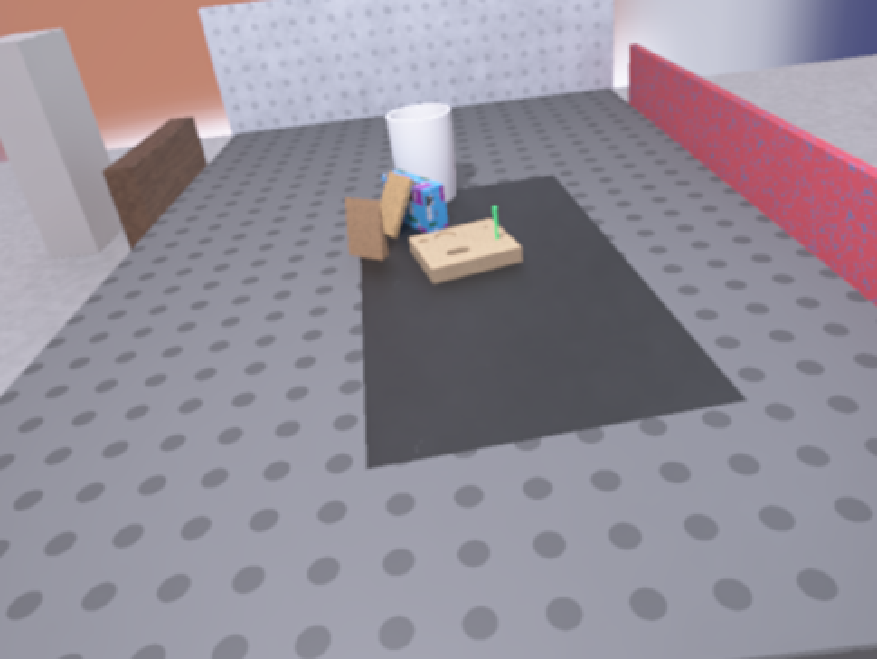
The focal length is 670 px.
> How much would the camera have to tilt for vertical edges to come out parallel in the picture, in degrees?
32 deg
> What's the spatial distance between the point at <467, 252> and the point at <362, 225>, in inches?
6.9 inches
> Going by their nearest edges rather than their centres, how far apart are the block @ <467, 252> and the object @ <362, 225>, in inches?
1.4 inches
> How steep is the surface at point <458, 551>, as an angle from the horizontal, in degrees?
0 deg
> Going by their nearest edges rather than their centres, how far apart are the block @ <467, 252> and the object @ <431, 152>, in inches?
6.2 inches
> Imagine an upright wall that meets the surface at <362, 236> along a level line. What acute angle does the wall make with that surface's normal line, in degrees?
79 deg
